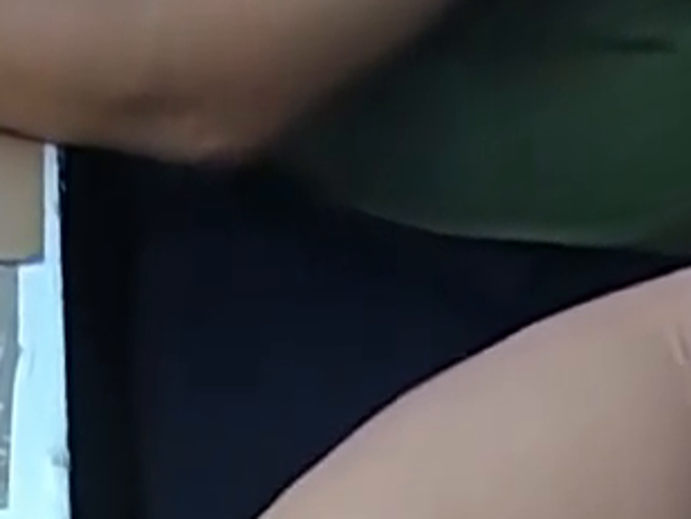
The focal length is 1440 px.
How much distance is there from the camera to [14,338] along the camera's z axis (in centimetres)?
50.7

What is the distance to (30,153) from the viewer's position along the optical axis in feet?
2.039

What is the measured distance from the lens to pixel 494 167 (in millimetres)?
755

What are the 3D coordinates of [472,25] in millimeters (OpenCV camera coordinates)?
(52, -100, 657)

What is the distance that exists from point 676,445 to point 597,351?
3.2cm

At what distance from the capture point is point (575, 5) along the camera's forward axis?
67.4 centimetres

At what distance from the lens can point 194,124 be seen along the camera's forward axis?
0.610m

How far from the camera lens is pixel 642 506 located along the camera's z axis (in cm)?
34.0

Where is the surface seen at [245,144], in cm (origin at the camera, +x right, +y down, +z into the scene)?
(-4.4, -4.9, 63.3)

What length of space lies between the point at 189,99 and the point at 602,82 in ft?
0.718

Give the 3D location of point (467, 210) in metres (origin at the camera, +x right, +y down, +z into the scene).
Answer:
(0.060, -0.024, 0.769)

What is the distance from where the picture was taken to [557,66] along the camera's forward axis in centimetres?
70.5

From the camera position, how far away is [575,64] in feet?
2.330

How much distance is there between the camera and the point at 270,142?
25.29 inches

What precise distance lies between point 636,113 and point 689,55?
0.041m
